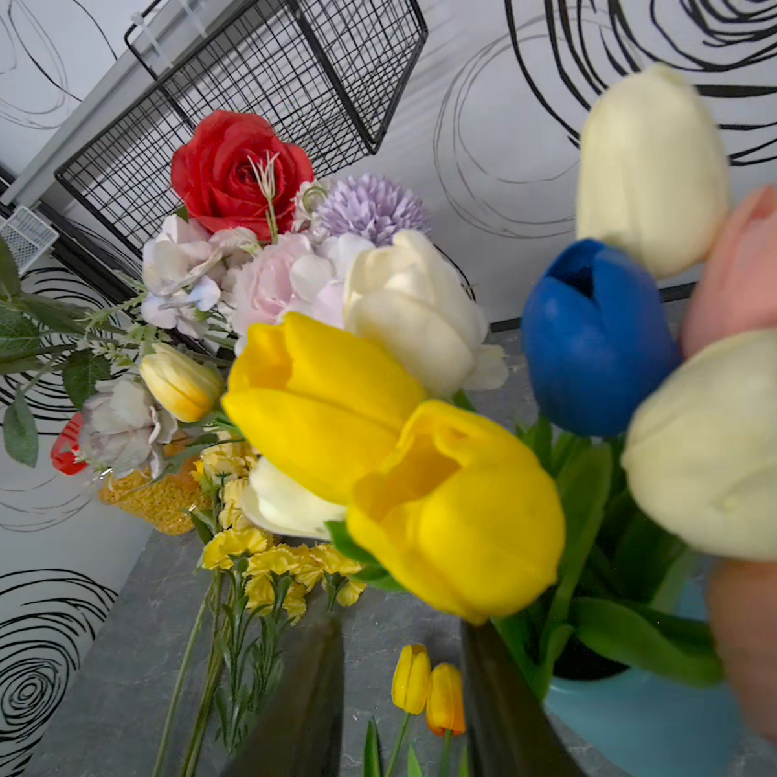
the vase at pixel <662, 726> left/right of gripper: Right
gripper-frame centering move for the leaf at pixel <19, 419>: Left: 22 centimetres; down: 4 centimetres
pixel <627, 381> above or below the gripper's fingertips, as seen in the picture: Above
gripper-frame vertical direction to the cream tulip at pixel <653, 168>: Up
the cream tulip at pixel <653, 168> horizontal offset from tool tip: Right: 5 centimetres
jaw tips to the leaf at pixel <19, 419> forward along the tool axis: 15 centimetres
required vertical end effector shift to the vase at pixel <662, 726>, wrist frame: Down: 9 centimetres
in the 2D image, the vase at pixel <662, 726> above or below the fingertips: Below
